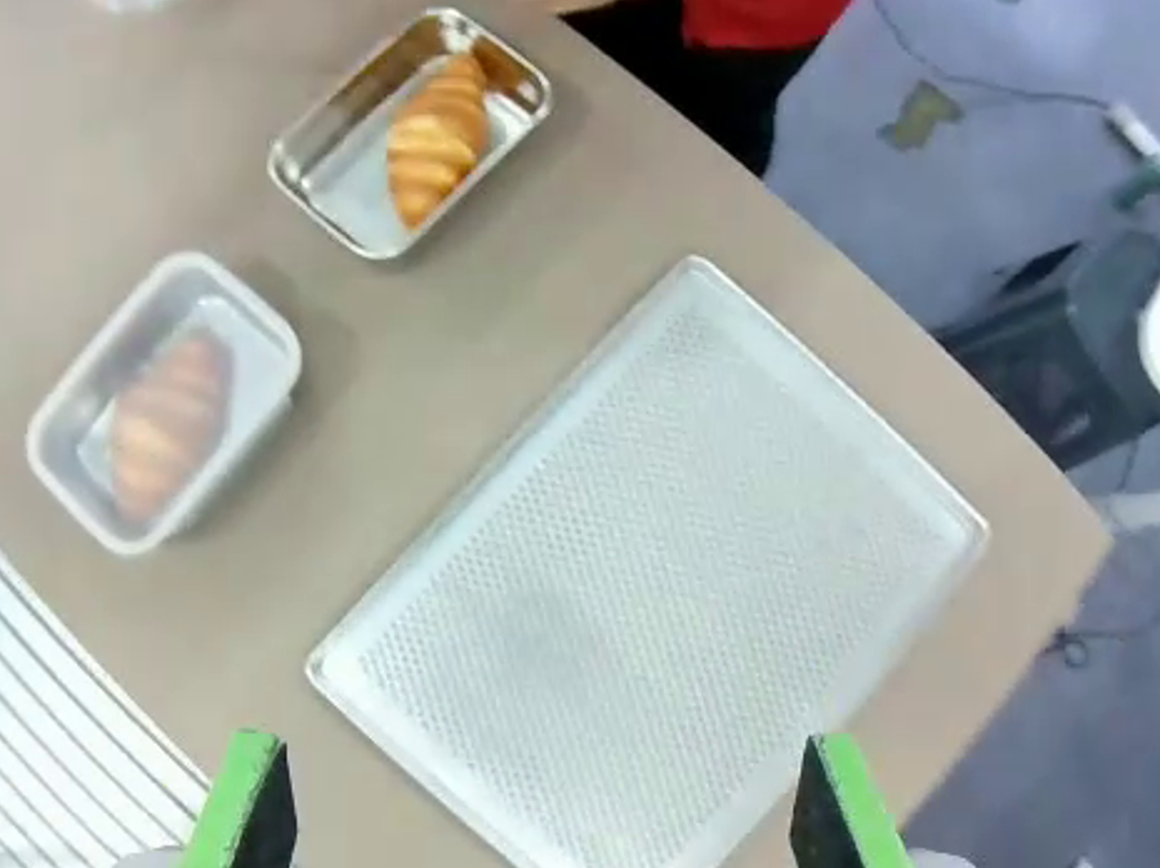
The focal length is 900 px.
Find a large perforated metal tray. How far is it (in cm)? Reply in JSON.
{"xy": [647, 587], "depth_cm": 61.6}
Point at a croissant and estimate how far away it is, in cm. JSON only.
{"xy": [435, 125], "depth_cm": 59.3}
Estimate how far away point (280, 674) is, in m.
0.606
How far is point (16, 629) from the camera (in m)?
0.735
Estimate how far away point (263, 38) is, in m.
0.646
